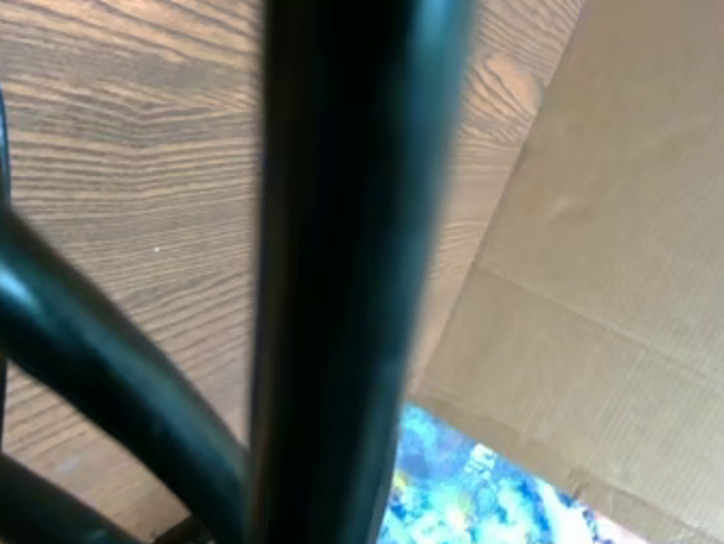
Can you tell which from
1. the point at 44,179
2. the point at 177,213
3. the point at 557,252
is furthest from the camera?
the point at 557,252

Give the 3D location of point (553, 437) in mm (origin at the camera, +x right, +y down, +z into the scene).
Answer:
(238, 208, 892)

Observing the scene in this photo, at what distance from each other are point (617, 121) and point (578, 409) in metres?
0.343

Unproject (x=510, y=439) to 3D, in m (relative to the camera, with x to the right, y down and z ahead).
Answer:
(0.190, 0.217, 0.918)

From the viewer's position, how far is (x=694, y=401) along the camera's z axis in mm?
815

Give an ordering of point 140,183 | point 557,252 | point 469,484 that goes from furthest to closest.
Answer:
point 469,484
point 557,252
point 140,183

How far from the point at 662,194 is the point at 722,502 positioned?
355 millimetres

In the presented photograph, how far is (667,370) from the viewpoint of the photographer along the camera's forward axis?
0.822 metres

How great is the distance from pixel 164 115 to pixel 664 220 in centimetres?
66.2

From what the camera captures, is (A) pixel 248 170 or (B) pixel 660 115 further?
(B) pixel 660 115

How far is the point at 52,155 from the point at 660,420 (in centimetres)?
77.4

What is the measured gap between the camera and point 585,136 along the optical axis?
0.830 meters

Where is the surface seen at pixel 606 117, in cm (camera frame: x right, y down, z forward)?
(27.5, -17.4, 81.7)

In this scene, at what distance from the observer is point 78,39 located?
23.5 centimetres

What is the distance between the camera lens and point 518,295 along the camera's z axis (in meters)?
0.887

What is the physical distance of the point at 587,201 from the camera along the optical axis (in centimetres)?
83.7

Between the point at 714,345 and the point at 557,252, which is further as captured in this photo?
the point at 557,252

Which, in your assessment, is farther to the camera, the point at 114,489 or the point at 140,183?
the point at 114,489

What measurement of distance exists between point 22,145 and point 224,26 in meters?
0.106

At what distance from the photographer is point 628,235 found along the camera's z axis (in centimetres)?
82.1

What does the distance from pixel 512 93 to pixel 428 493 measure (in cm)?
57.0

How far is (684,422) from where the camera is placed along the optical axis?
822 millimetres

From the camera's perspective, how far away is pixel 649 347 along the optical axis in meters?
0.828
